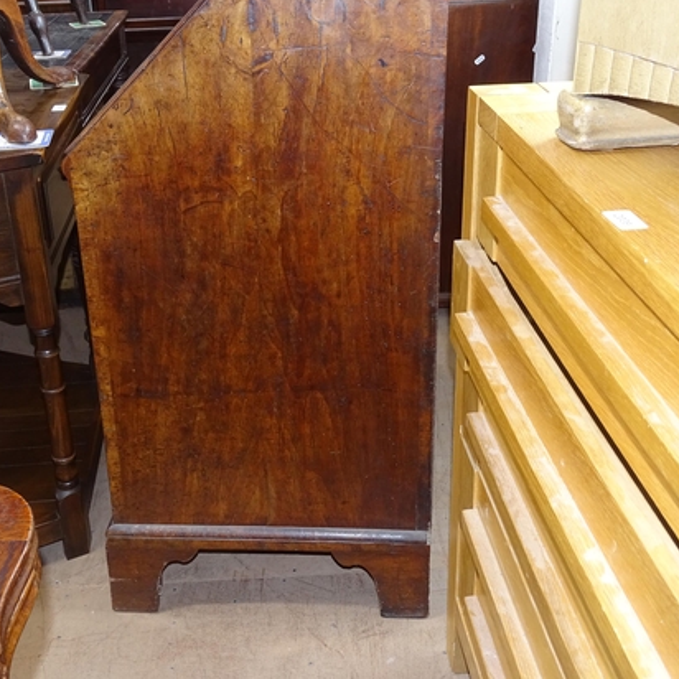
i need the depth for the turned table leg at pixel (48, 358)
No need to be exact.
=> The range from the camera to the turned table leg at pixel (48, 358) is 96 inches.
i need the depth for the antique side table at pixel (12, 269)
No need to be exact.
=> The range from the camera to the antique side table at pixel (12, 269) is 92 inches.
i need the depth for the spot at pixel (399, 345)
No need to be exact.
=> The range from the camera to the spot at pixel (399, 345) is 88 inches.
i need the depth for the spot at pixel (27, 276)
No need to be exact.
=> The range from the camera to the spot at pixel (27, 276) is 92 inches.
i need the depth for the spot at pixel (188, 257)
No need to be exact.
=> The range from the camera to the spot at pixel (188, 257) is 86 inches.
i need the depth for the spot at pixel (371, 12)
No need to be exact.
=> The range from the camera to the spot at pixel (371, 12) is 80 inches.
